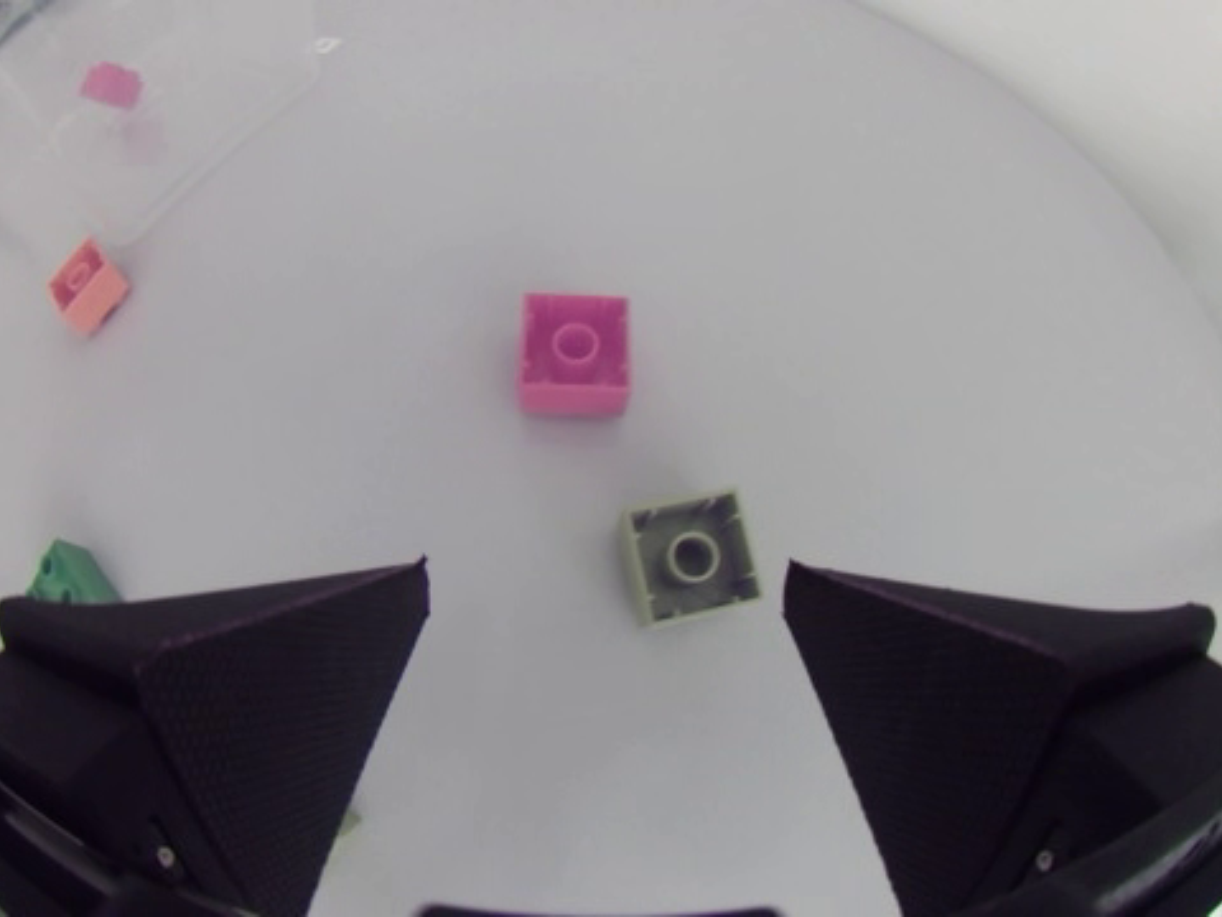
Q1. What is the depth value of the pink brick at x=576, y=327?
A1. 167 mm

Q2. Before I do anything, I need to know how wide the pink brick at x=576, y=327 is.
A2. 31 mm

